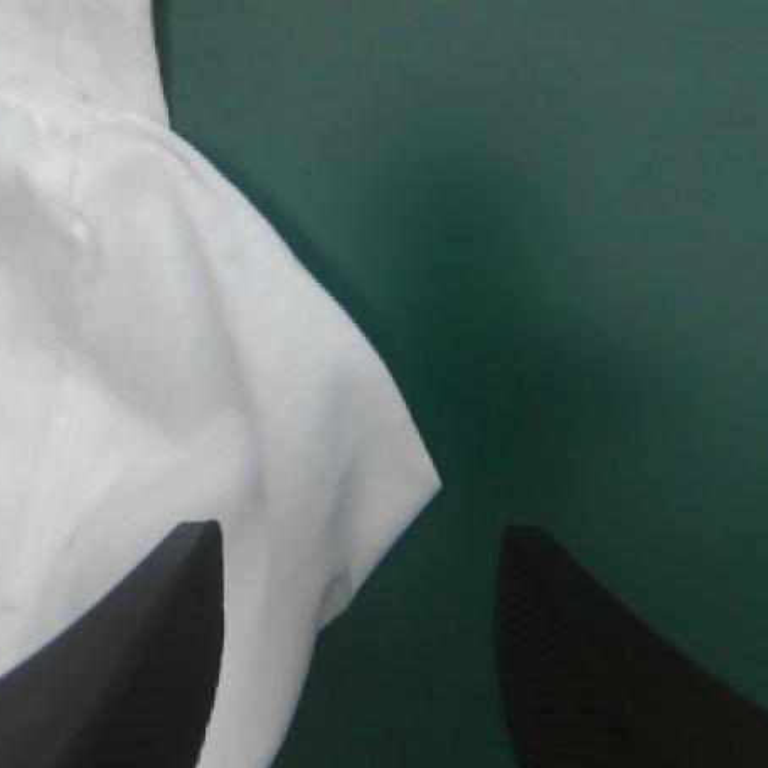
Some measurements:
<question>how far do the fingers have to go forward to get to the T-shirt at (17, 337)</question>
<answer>7.4 cm ahead.</answer>
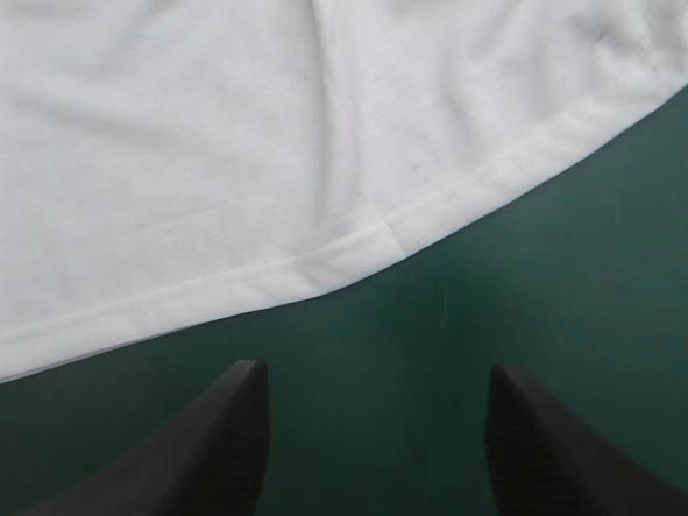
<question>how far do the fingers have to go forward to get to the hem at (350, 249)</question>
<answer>13.4 cm ahead.</answer>
